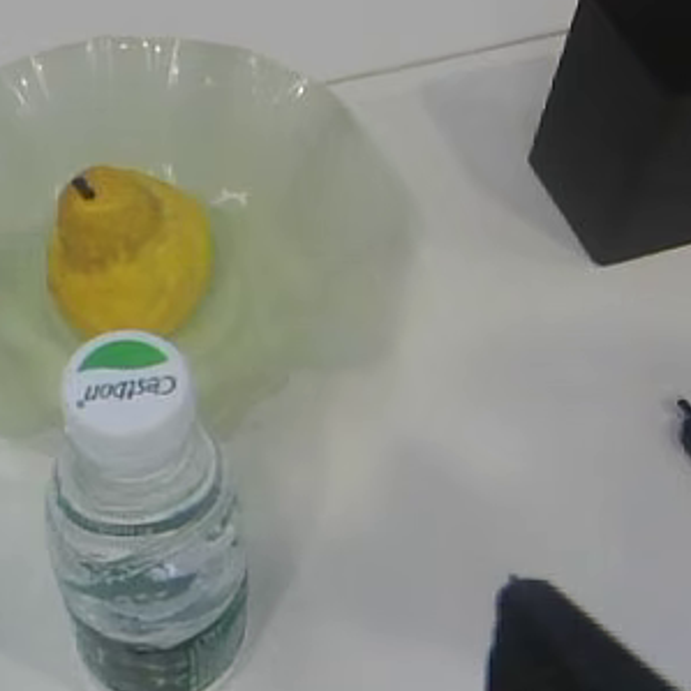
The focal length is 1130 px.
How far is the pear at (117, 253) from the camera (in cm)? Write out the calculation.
Real size ≈ 6.7 cm
Edge pixels: (47, 253), (211, 253)
Apparent size = 211 - 47 = 164 px
Depth = focal length * real size / apparent size = 1130 * 6.7 / 164 = 46.2 cm
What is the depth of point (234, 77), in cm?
51.3
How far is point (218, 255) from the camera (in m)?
0.513
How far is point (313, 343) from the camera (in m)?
0.456
